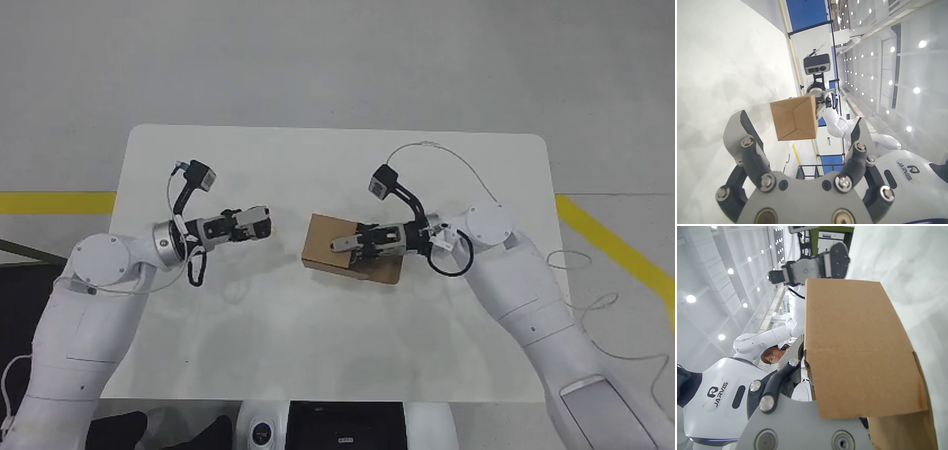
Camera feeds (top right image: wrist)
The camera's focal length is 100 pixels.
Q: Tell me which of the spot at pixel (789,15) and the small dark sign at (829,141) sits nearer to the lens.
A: The spot at pixel (789,15)
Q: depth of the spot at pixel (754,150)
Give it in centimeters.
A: Approximately 6.9 centimeters
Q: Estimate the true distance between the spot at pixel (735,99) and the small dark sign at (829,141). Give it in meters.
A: Approximately 3.831 meters
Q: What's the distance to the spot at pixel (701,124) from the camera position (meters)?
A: Approximately 0.158 meters
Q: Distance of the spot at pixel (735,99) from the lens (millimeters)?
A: Approximately 234 millimeters
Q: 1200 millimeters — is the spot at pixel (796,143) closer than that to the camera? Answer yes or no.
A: No
